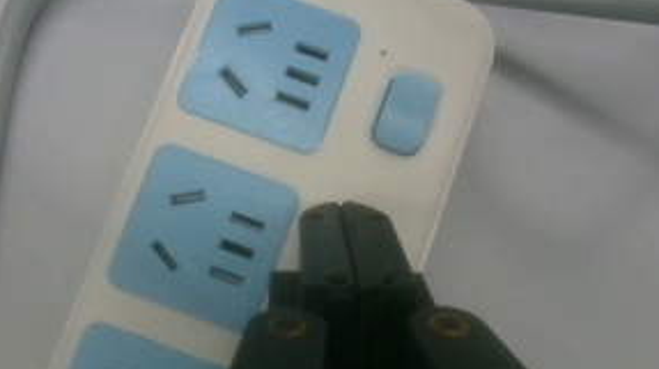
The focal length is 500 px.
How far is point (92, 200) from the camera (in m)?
0.142
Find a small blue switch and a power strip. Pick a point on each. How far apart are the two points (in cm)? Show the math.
Small blue switch: at (409, 104), depth ≈ 11.4 cm
Power strip: at (318, 99), depth ≈ 11.5 cm
Gap across the image ≈ 2.1 cm
Depth gap = 11.5 − 11.4 = 0.1 cm
Distance = √(gap across the image² + depth gap²) = √(2.1² + 0.1²) = 2.1 cm
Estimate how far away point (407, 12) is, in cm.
11.7
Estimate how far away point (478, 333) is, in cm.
6.9
